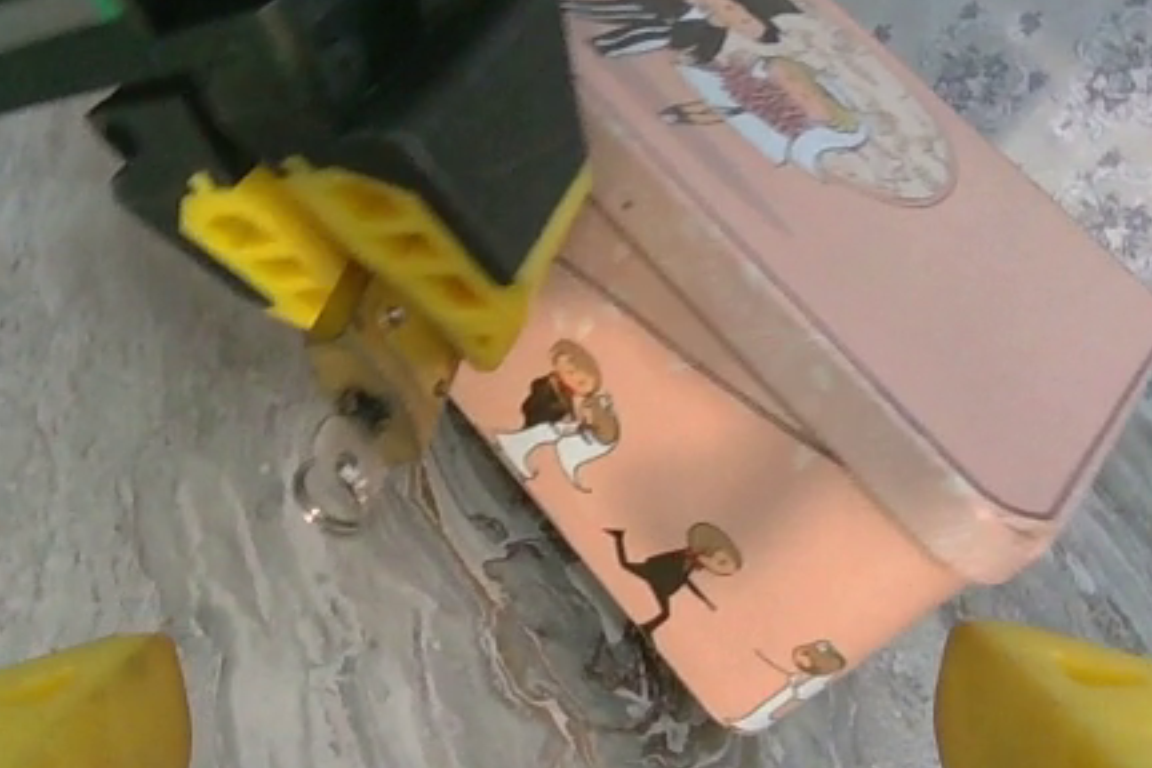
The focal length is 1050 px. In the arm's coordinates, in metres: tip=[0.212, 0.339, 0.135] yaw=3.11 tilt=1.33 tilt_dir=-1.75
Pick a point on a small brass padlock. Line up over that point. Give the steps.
Small brass padlock: pixel (382, 369)
Spot straight below the gripper: below the picture
Error right in the picture ≈ -0.008 m
Error up in the picture ≈ 0.069 m
Picture right, in the arm's axes = (cos(yaw), sin(yaw)) = (cos(3.11), sin(3.11)) = (-1.000, 0.032)
Picture up, in the arm's axes = (-sin(yaw), cos(yaw)) = (-0.032, -1.000)
Move = error right × picture right + error up × picture up = -0.008 × (-1.000, 0.032) + 0.069 × (-0.032, -1.000) = (0.006, -0.069) m
Goal = tip + move = (0.212, 0.339) + (0.006, -0.069) = (0.218, 0.270) m
Length of the move = √(0.006² + (-0.069)²) = 0.069 m
Lined up to begin with (within 0.02 m)? 0.069 ≥ 0.02, so no
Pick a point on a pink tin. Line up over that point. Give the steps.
Pink tin: pixel (870, 260)
Spot straight below the gripper: below the picture
Error right in the picture ≈ 0.086 m
Error up in the picture ≈ 0.124 m
Picture right, in the arm's axes = (cos(yaw), sin(yaw)) = (cos(3.11), sin(3.11)) = (-1.000, 0.032)
Picture up, in the arm's axes = (-sin(yaw), cos(yaw)) = (-0.032, -1.000)
Move = error right × picture right + error up × picture up = 0.086 × (-1.000, 0.032) + 0.124 × (-0.032, -1.000) = (-0.090, -0.121) m
Goal = tip + move = (0.212, 0.339) + (-0.090, -0.121) = (0.122, 0.218) m
Length of the move = √((-0.090)² + (-0.121)²) = 0.151 m
Lined up to begin with (within 0.02 m)? 0.151 ≥ 0.02, so no
